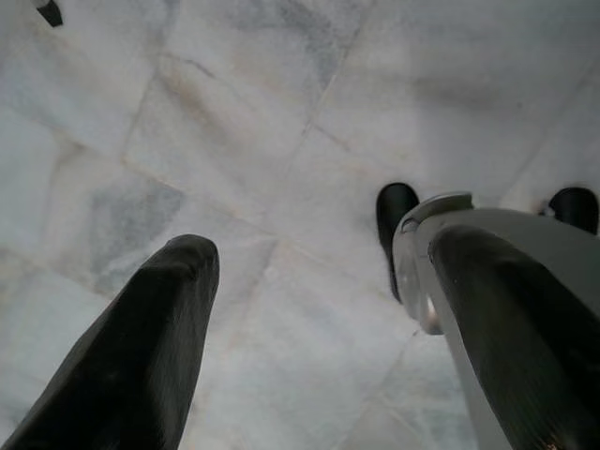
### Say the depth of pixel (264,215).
25.1 inches

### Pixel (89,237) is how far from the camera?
27.3 inches

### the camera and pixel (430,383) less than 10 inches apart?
no

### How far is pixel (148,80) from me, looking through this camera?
24.9 inches

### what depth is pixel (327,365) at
26.0 inches

